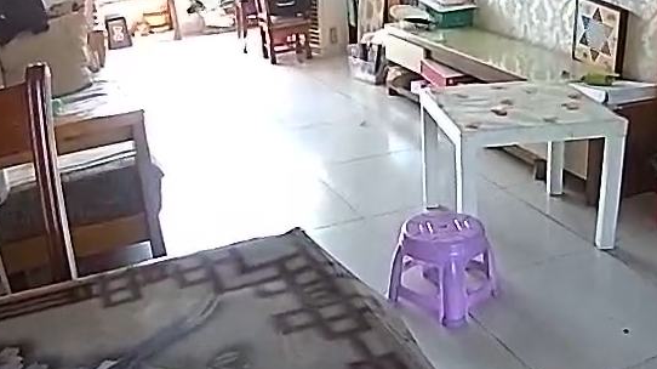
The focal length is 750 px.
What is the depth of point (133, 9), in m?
4.998
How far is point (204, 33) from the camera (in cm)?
545.7
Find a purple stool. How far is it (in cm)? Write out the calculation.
Position in the image: (440, 243)
Endpoints: (436, 316), (458, 214)
Size in pixels = √((458 − 436)² + (316 − 214)²) = 104 px
Actual size ≈ 28.8 cm
Distance from the camera = focal length × actual size ÷ size in pixels = 750 × 28.8 ÷ 104 = 207.7 cm
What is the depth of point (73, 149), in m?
2.002
